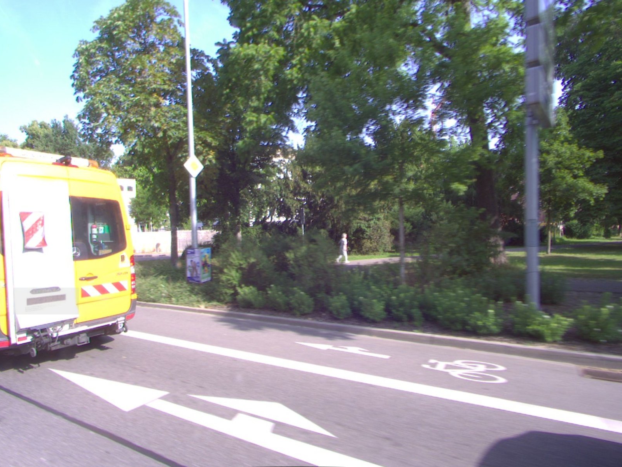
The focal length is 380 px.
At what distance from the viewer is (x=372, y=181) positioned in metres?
8.62

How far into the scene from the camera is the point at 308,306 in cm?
743

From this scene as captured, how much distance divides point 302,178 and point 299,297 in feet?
68.8

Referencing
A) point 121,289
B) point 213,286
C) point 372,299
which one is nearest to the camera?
point 121,289

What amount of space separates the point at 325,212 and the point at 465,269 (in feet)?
58.8

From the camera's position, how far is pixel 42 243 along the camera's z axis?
4.28m

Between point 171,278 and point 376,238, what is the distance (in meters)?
18.6

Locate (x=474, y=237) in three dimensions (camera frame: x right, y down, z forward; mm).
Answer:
(3783, 100, 9018)

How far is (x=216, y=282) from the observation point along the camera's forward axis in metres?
10.7

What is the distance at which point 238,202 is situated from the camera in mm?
22884

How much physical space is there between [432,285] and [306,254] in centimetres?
253

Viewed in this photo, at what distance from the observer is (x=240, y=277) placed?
879cm

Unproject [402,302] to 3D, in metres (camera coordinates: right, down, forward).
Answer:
(1.60, 1.17, 6.74)

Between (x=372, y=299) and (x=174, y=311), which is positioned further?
(x=174, y=311)

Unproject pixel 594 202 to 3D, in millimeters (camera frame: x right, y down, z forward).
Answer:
(17051, -1775, 23732)

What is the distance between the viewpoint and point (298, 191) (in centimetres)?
3168

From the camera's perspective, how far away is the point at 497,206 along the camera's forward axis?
14778 millimetres

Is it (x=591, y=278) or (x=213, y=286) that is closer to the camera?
(x=213, y=286)

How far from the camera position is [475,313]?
20.4 ft

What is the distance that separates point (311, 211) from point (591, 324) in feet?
78.7

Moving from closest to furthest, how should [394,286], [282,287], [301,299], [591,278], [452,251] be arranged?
[301,299] < [394,286] < [282,287] < [452,251] < [591,278]

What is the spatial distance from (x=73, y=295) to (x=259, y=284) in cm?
464
